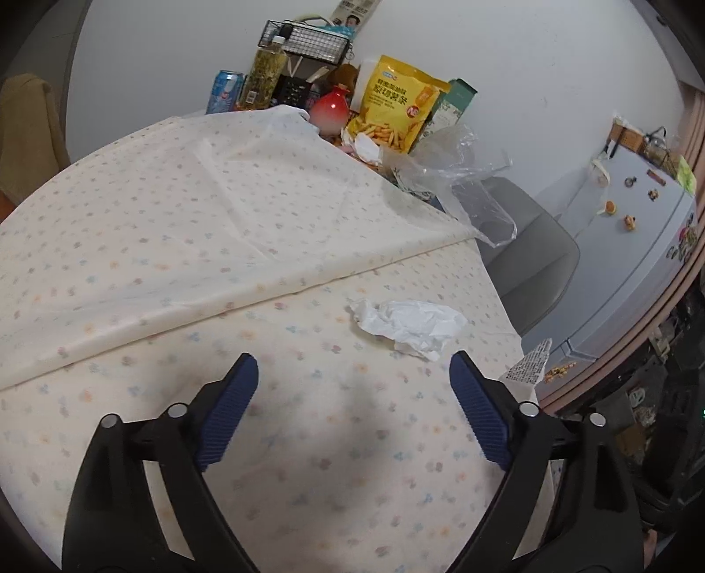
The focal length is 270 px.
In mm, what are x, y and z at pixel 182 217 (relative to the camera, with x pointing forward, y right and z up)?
(223, -167, 63)

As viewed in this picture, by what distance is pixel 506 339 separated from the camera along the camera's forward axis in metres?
0.325

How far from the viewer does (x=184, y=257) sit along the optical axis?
19.3 cm

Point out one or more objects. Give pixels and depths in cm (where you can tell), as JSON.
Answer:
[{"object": "yellow snack bag", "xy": [394, 103], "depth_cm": 59.6}, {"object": "can", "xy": [227, 90], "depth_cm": 41.8}, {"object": "flowered tablecloth", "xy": [308, 440], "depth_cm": 14.5}, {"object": "wire basket", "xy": [304, 39]}, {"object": "red vase", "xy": [331, 108], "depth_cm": 57.5}, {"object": "crumpled white tissue", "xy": [407, 324], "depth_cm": 20.5}]

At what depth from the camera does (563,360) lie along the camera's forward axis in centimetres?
84.2

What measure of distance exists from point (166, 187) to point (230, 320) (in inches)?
7.65

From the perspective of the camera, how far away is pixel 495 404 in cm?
7.0

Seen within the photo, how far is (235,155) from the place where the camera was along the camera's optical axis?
1.111ft

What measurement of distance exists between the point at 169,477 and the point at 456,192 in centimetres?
62.4

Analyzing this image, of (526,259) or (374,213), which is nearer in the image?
(374,213)

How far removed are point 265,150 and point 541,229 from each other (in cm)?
74.2

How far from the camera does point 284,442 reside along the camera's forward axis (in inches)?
5.47

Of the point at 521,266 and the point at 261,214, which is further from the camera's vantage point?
the point at 521,266

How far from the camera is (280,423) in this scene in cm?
14.6

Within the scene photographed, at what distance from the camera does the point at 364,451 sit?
0.507ft

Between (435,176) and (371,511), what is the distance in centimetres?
39.8

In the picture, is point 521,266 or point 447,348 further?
point 521,266

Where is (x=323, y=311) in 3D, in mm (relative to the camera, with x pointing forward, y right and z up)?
(226, -25, -25)
